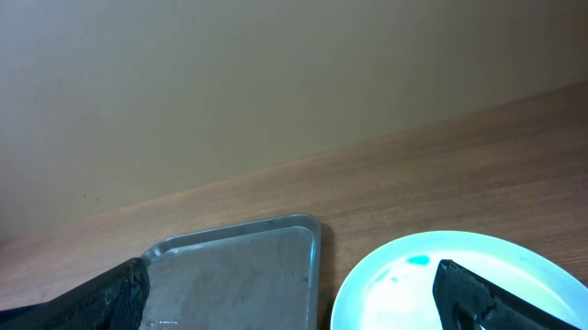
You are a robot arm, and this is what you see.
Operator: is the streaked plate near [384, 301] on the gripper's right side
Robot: yes
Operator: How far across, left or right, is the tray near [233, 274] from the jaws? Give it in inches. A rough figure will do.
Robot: It comes to 3 inches left.
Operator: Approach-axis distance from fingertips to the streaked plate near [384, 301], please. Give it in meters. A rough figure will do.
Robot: Approx. 0.13 meters.
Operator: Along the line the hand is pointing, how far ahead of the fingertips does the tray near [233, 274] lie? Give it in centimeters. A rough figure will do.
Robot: That'd be 22 centimeters.
